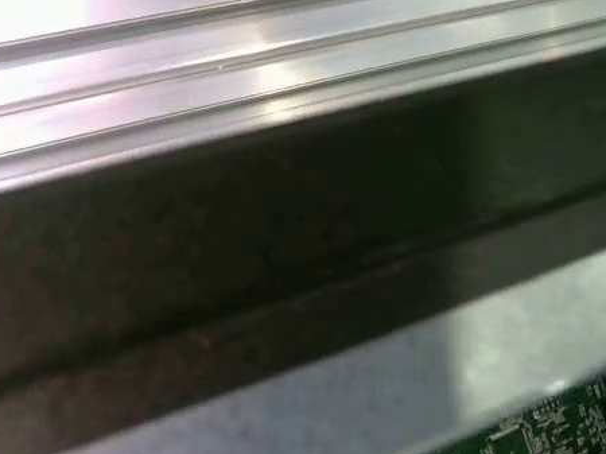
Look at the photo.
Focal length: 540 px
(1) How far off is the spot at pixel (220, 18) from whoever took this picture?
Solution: 20.8 centimeters.
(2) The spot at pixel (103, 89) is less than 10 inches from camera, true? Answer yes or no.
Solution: yes
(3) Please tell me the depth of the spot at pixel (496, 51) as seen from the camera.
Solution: That's 24.6 centimeters.
